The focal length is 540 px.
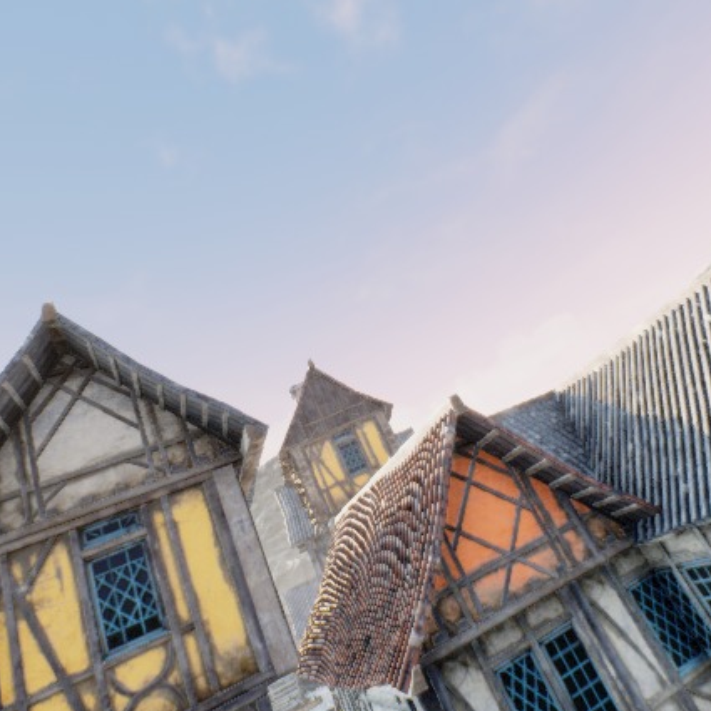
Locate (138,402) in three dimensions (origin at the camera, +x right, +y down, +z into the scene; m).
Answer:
(-3.68, 0.77, 8.96)

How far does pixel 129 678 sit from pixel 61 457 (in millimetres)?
3234

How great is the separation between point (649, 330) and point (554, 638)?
562 cm

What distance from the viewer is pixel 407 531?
29.8 feet

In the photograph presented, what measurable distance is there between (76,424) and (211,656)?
4.02 m

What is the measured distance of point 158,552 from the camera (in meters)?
8.04

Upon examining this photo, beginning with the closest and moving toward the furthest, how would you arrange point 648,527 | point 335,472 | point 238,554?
point 238,554
point 648,527
point 335,472

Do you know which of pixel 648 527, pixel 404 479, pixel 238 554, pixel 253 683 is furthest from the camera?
pixel 404 479

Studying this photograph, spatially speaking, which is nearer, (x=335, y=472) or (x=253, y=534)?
(x=253, y=534)

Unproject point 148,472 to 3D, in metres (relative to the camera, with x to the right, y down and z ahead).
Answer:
(-3.29, 1.83, 8.50)

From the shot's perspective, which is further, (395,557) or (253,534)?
(395,557)

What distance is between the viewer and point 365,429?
73.2 ft

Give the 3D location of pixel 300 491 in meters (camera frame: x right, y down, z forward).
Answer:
(-2.48, 5.86, 23.97)

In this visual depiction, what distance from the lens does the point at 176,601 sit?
7.87 meters

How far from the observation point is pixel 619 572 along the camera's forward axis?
937 centimetres

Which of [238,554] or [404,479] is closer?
[238,554]

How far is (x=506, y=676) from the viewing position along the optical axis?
8.25 metres

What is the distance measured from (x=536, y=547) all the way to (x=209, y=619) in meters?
4.96

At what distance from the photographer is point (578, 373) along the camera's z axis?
12.4 metres

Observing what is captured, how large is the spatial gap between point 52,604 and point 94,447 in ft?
7.15

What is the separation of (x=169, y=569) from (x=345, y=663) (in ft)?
12.3

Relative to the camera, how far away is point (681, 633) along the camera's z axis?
915 cm

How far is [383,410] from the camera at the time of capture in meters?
22.8
